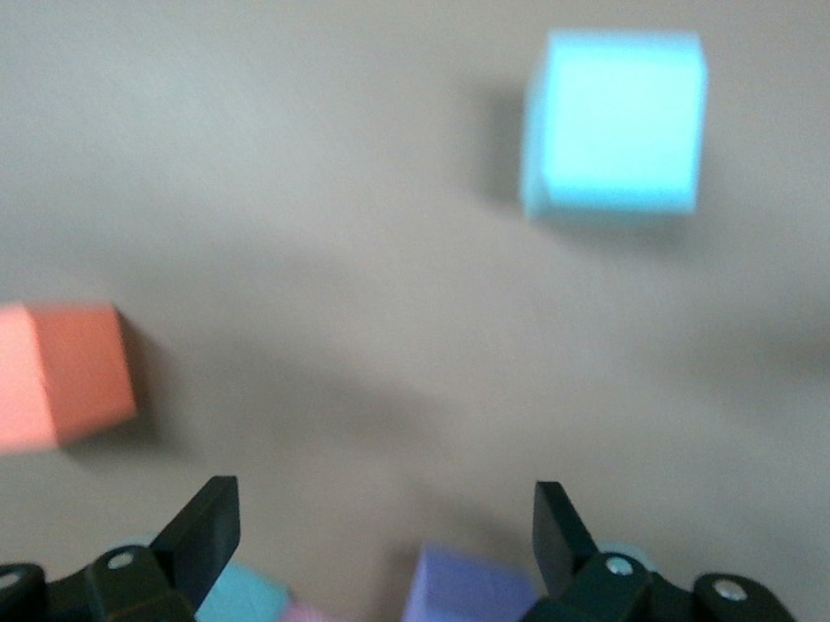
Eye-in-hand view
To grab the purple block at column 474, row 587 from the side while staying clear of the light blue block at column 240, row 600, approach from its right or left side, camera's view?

right

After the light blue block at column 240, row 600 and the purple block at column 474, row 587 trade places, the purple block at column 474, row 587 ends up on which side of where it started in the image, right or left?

left

